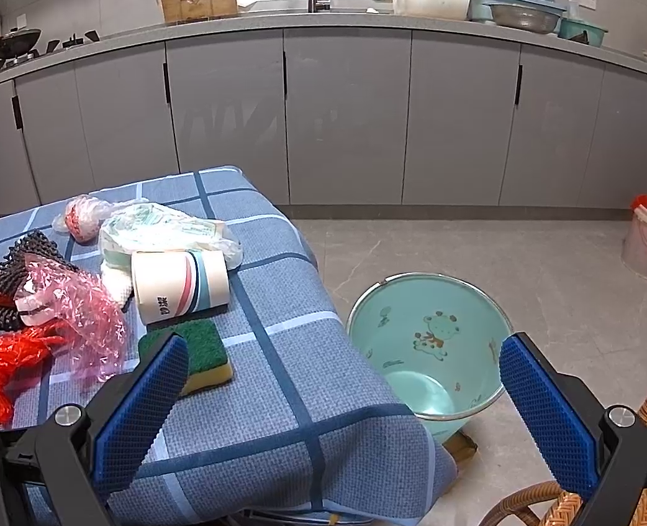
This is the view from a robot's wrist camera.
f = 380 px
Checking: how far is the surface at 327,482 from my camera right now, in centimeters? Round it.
27 centimeters
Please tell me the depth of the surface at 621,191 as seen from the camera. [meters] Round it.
1.33 meters
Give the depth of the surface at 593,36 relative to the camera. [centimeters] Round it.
112 centimeters
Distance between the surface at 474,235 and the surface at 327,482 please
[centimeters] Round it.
128 centimeters
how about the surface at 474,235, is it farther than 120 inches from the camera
no
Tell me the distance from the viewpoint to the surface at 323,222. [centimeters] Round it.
148 centimeters
